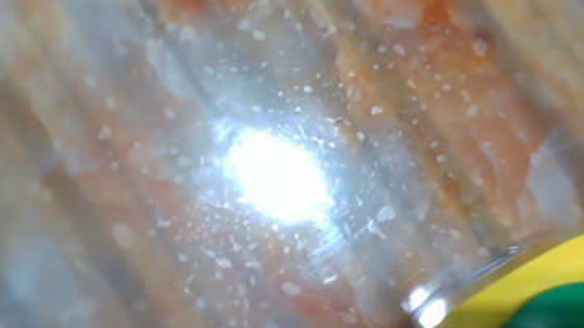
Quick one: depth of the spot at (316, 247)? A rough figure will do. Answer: Close to 30 centimeters.
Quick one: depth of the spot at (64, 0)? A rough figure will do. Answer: Close to 32 centimeters.
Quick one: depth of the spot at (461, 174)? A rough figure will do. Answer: Close to 30 centimeters.
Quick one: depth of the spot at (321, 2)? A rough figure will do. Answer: Close to 31 centimeters.
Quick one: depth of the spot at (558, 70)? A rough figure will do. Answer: Close to 30 centimeters.
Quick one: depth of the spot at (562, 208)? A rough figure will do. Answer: Close to 30 centimeters.
